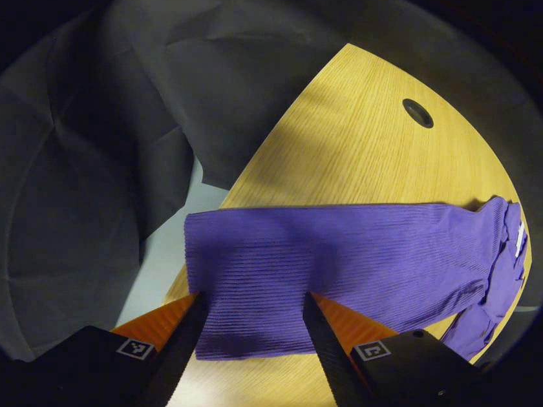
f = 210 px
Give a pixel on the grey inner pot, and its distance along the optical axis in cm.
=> Not found
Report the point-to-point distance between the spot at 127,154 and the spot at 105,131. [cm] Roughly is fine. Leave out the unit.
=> 11
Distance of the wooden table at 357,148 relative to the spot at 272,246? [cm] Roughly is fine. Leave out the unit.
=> 13
